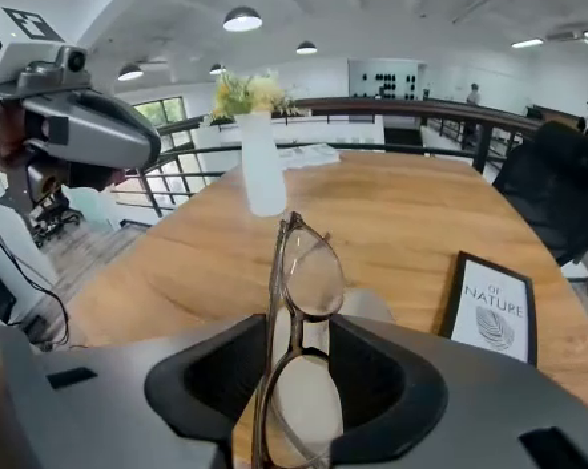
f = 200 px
Depth to the case at (367, 307), please. Measure in cm.
Answer: The camera depth at the case at (367, 307) is 20.5 cm.
Say how far the case at (367, 307) is from the surface at (468, 223). Measure in cm.
Answer: The segment joining the case at (367, 307) and the surface at (468, 223) has a length of 39.2 cm.
the surface at (468, 223) vs the surface at (414, 160), which is further away
Answer: Between the surface at (468, 223) and the surface at (414, 160), the more distant from the lens is the surface at (414, 160).
